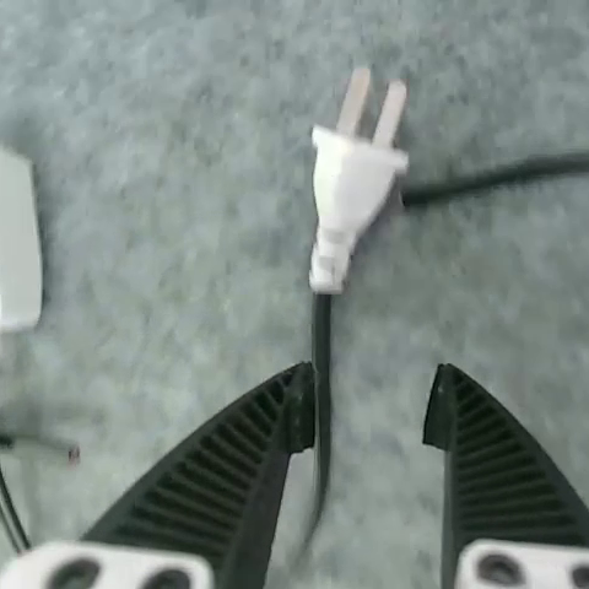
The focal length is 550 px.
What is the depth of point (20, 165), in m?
0.164
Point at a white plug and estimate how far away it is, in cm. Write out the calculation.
Pixel: (357, 168)
Opposite edges: (313, 180), (393, 182)
Apparent size = sqrt((393 - 313)**2 + (182 - 180)**2) = 80 px
Actual size ~ 2.1 cm
Depth = focal length * actual size / apparent size = 550 * 2.1 / 80 = 14.4 cm
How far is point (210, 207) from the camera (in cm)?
15.8
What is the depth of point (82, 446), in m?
0.163
